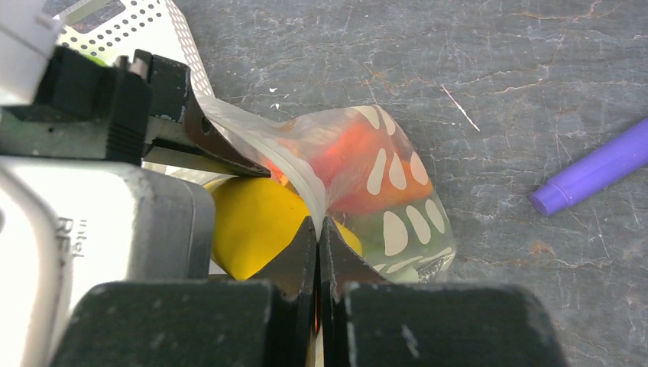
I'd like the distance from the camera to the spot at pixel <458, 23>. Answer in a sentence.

The spot at pixel <458, 23> has a depth from the camera of 15.5 in.

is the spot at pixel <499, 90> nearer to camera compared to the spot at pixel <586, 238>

no

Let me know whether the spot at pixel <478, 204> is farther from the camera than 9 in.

yes

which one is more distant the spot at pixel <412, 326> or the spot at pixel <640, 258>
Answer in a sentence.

Ranking the spot at pixel <412, 326> and the spot at pixel <640, 258> by depth, the farther comes out as the spot at pixel <640, 258>.

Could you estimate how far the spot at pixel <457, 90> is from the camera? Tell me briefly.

The depth of the spot at pixel <457, 90> is 14.8 in.

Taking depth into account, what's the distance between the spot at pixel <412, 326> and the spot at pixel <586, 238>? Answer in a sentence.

Between the spot at pixel <412, 326> and the spot at pixel <586, 238>, the distance is 14.7 in.

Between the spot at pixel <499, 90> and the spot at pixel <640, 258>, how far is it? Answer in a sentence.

The spot at pixel <640, 258> and the spot at pixel <499, 90> are 8.1 in apart.

